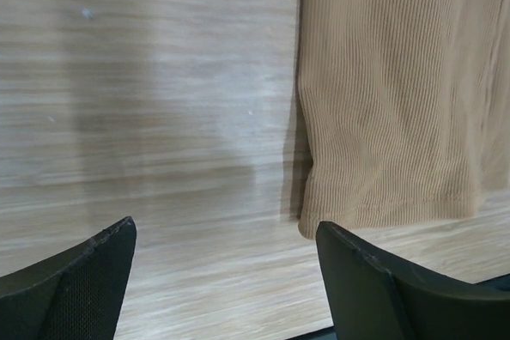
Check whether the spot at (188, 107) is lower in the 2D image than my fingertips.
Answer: No.
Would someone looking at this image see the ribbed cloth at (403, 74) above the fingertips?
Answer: Yes.
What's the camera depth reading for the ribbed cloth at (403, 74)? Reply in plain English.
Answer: Depth: 17.8 centimeters.
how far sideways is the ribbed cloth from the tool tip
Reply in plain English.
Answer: Something like 9.3 centimeters to the right.
